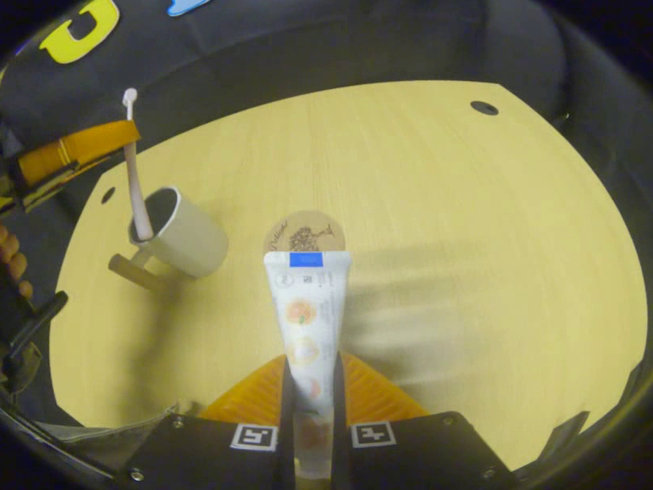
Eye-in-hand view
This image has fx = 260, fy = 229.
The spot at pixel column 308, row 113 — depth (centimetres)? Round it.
42cm
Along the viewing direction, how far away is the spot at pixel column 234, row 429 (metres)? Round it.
0.06m
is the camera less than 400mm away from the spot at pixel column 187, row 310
yep
